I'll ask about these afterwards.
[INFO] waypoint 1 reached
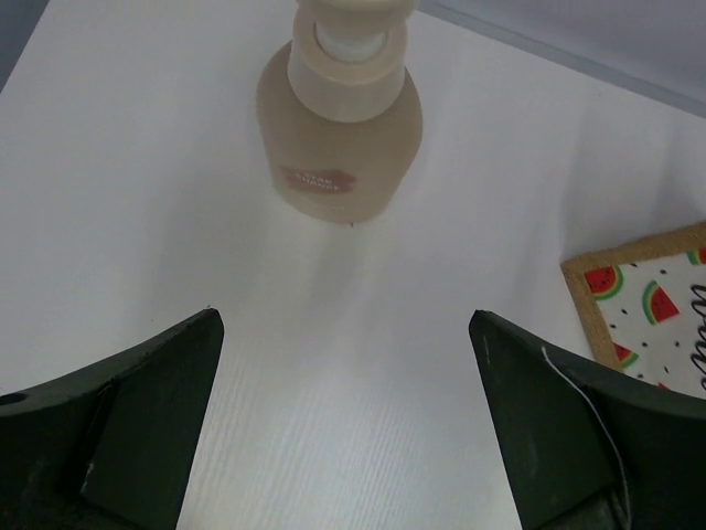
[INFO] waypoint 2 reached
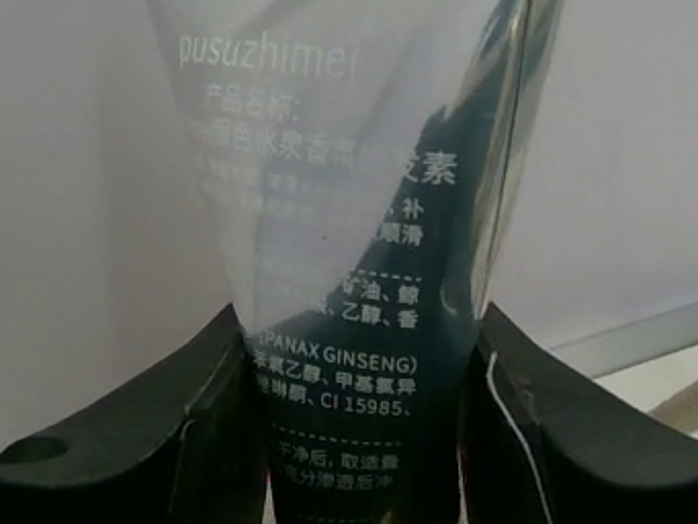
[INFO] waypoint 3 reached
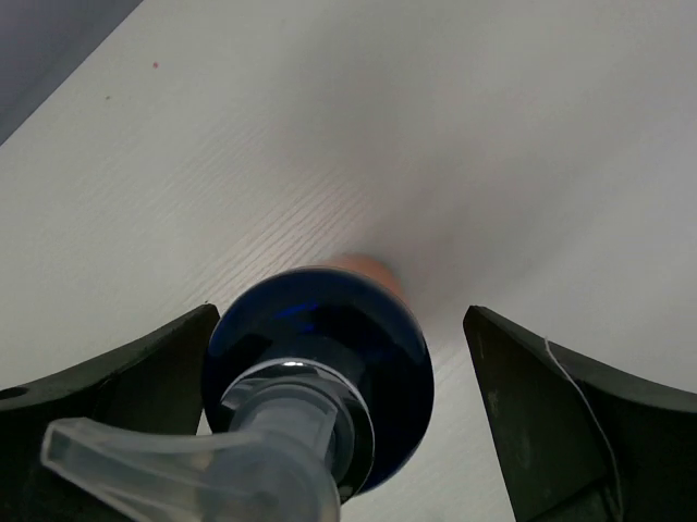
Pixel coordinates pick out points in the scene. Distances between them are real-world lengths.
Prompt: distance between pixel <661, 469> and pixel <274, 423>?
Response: 2.4 in.

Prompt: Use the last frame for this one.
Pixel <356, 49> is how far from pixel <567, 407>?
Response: 7.8 in.

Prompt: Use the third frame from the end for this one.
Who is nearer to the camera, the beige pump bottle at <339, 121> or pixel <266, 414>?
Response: The beige pump bottle at <339, 121>.

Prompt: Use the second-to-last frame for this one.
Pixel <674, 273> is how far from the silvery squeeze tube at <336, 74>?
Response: 13.3 in.

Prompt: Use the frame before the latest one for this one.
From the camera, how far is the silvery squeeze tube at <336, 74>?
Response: 3.6 in.

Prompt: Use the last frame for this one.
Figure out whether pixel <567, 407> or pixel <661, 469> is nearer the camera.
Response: Pixel <661, 469>.

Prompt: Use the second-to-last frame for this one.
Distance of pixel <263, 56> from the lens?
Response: 3.7 in.

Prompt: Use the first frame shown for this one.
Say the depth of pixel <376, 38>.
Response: 5.3 in.

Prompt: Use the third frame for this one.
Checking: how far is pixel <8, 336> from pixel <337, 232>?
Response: 7.8 in.

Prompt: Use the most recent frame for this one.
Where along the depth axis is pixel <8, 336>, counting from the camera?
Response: 9.5 in.

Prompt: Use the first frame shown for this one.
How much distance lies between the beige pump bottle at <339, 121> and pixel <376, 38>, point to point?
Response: 1.7 in.

